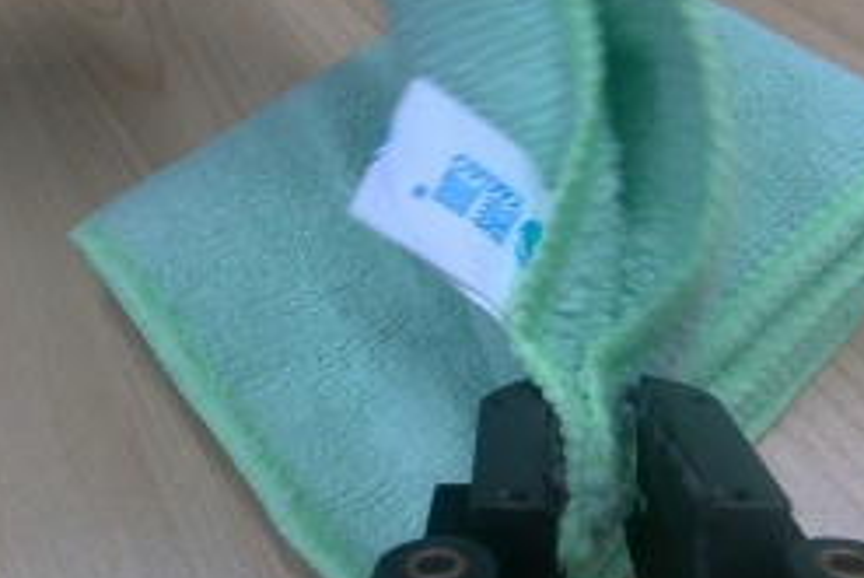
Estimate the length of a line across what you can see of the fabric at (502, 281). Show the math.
Actual size ≈ 12.3 cm
Edges: (252, 482), (795, 46)
Apparent size = √((795 - 252)² + (482 - 46)²) = 696 px
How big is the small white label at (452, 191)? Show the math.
Actual size ≈ 2.4 cm
Edges: (385, 144), (534, 249)
Apparent size = √((534 - 385)² + (249 - 144)²) = 182 px
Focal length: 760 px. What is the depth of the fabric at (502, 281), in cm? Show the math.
Distance = focal length · actual size / apparent size = 760 · 12.3 / 696 = 13.4 cm
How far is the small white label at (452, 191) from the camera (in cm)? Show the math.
Distance = focal length · actual size / apparent size = 760 · 2.4 / 182 = 10.0 cm
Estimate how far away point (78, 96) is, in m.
0.201
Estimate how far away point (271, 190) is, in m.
0.149
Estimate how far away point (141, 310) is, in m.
0.141
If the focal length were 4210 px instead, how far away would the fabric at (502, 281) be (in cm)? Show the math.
Distance = focal length · actual size / apparent size = 4210 · 12.3 / 696 = 74.4 cm
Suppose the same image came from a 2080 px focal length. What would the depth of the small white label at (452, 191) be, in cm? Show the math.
Distance = focal length · actual size / apparent size = 2080 · 2.4 / 182 = 27.4 cm
